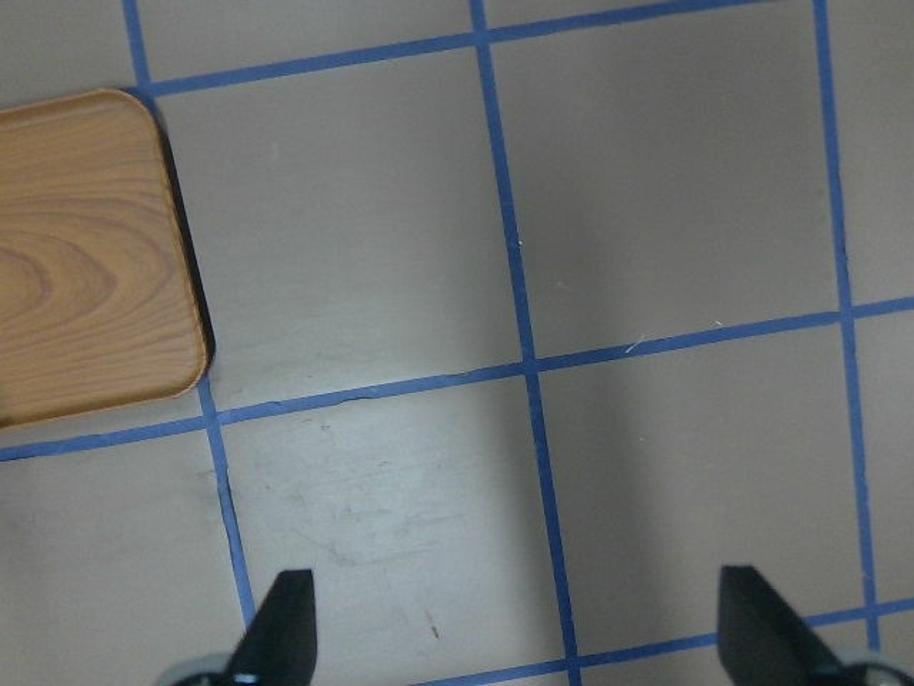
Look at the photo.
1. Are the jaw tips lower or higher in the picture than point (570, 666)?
higher
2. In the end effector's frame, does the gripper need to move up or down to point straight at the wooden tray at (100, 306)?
up
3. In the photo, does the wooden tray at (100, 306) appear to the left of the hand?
yes
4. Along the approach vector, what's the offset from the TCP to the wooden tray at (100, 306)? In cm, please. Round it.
32cm
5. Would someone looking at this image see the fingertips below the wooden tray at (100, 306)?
yes
